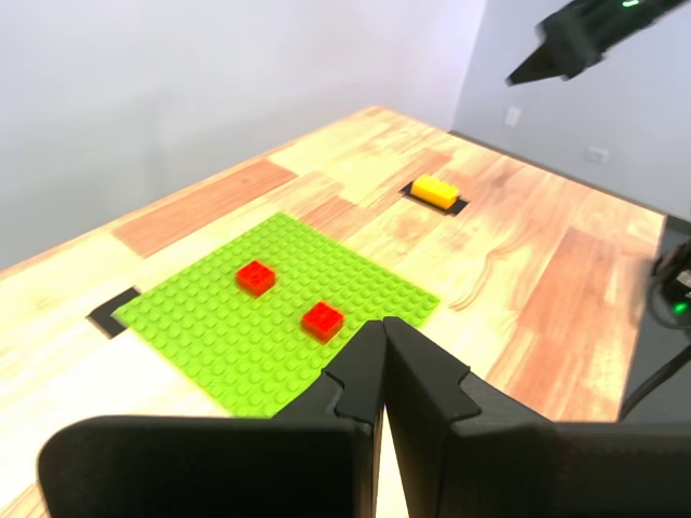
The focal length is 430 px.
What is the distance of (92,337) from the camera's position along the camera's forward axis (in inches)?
16.11

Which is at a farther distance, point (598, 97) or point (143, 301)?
point (598, 97)

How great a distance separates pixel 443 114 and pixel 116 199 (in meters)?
2.057

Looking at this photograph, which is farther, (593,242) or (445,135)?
(445,135)

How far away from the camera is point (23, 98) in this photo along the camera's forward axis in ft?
2.782

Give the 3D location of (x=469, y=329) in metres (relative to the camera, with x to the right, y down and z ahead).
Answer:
(0.140, 0.079, 0.468)

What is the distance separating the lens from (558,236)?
625mm

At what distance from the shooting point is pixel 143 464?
0.035m

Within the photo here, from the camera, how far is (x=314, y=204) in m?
0.626

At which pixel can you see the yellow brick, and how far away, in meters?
(435, 191), 0.652 meters

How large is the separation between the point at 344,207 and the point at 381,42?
4.585 ft

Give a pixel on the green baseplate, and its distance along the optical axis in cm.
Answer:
(216, 324), 43.6 cm

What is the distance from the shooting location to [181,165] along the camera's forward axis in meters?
1.234

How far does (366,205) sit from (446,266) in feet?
0.524

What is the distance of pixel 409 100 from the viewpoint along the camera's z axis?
216.8 centimetres

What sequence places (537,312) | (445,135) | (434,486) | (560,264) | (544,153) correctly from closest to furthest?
(434,486)
(537,312)
(560,264)
(445,135)
(544,153)

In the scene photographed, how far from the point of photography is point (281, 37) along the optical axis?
4.321 ft

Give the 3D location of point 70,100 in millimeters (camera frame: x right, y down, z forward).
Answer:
(-594, -344, 920)

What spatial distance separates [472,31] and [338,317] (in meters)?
2.521
